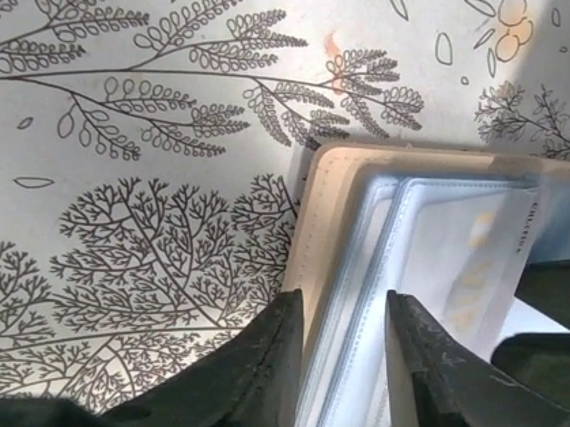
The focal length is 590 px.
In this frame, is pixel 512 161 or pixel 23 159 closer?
pixel 23 159

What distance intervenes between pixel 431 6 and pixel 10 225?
10.4cm

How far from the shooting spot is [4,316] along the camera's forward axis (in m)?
0.130

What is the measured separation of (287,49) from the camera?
0.128 metres

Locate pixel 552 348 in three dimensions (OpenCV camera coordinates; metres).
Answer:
(0.071, 0.036, 0.147)

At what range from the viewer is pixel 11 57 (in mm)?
108

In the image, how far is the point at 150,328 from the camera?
5.79 inches

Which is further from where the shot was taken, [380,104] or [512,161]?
[512,161]

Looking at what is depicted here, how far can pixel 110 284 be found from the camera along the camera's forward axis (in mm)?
137

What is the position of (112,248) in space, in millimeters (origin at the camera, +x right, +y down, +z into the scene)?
(-37, 8, 133)

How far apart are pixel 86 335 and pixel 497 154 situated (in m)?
0.121

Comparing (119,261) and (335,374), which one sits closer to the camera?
(119,261)

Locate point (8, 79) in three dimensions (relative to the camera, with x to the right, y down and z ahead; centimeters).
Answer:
(-4.8, -2.3, 10.9)

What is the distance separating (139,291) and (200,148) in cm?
3.7

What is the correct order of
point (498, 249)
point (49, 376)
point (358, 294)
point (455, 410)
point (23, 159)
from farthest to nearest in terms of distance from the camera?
1. point (498, 249)
2. point (358, 294)
3. point (49, 376)
4. point (23, 159)
5. point (455, 410)

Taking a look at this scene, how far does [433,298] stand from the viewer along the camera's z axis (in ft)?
0.579

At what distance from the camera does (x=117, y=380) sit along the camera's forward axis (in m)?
0.150

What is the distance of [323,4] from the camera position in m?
0.126

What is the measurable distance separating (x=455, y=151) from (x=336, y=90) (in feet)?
0.148

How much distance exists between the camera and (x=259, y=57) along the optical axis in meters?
0.126

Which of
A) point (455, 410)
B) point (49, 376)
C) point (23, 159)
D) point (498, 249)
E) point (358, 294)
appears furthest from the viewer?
point (498, 249)

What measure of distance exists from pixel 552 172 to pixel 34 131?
0.149 m

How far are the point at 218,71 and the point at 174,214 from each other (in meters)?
0.033
